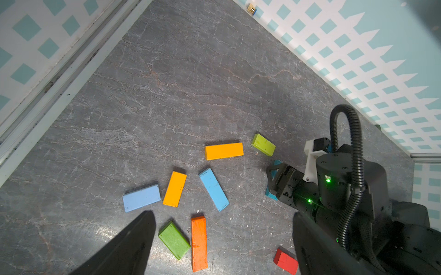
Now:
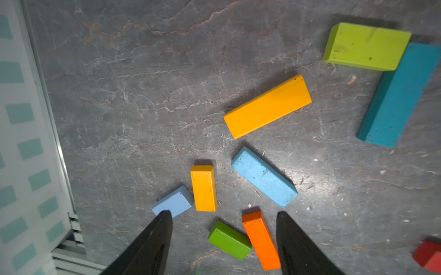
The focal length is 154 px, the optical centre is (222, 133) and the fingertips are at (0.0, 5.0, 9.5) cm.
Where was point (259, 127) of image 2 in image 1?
[219, 158]
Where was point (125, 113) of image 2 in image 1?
[143, 120]
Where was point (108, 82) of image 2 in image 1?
[144, 99]
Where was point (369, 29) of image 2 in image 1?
[265, 139]
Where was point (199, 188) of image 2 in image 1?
[173, 185]
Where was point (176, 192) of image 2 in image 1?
[151, 187]
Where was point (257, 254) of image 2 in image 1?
[192, 255]
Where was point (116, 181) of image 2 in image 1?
[95, 164]
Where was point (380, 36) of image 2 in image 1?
[268, 143]
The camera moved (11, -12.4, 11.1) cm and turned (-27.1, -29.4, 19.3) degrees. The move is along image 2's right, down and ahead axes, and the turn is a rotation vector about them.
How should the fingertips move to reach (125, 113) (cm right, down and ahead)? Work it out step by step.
In image 1: (143, 120)
Lens distortion: small
Corrected for the turn = (143, 120) rotated by (27.1, 29.4, -19.3) degrees = (212, 60)
Disparity in x = 212 − 125 = 87 px
Pixels from centre = 212 − 222 = -10 px
Depth = (focal length × move right − pixels from centre × move ahead) ÷ disparity = (154 × 11 − (-10) × 11.1) ÷ 87 = (1694 − (-111)) ÷ 87 = 1805 ÷ 87 = 20.7 cm
Right of the camera ≈ -13.1 cm
Down from the camera ≈ -2.5 cm
From the fingertips = (right, down, depth) − fingertips = (-13.1, -2.5, 20.7) − (0.0, 5.0, 9.5) = (-13.1, -7.5, 11.2) cm
Is that point where the fingertips would close? no
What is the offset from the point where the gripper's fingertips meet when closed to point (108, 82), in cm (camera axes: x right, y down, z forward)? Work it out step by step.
In image 1: (144, 99)
Lens distortion: small
Corrected for the turn = (144, 99) rotated by (27.1, 29.4, -19.3) degrees = (203, 37)
Disparity in x = 203 − 108 = 95 px
Pixels from centre = 203 − 222 = -19 px
Depth = (focal length × move right − pixels from centre × move ahead) ÷ disparity = (154 × 11 − (-19) × 11.1) ÷ 95 = (1694 − (-210.9)) ÷ 95 = 1904.9 ÷ 95 = 20.1 cm
Right of the camera ≈ -14.9 cm
Down from the camera ≈ -6.2 cm
From the fingertips = (right, down, depth) − fingertips = (-14.9, -6.2, 20.1) − (0.0, 5.0, 9.5) = (-14.9, -11.2, 10.6) cm
Is that point where the fingertips would close? no
